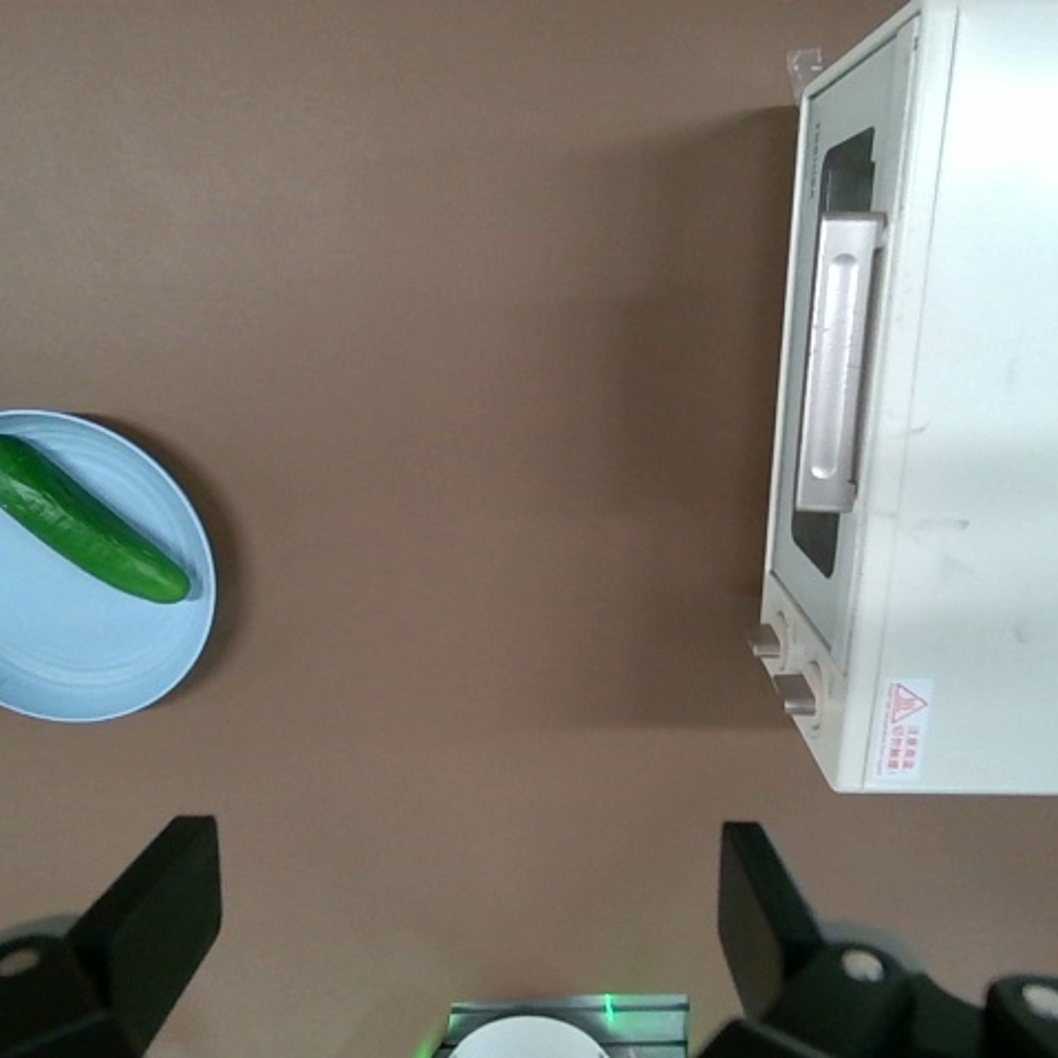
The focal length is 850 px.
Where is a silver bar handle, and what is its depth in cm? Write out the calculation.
Position in the image: (849, 236)
Opposite edges: (820, 510), (853, 215)
Apparent span = √((853 - 820)² + (510 - 215)²) = 297 px
Physical span ≈ 13.1 cm
Distance from the camera = focal length × physical span / apparent span = 850 × 13.1 / 297 = 37.5 cm
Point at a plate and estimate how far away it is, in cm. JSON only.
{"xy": [47, 640], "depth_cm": 61.1}
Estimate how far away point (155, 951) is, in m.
0.11
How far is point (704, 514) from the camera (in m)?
0.59
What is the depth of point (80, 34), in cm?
51.0
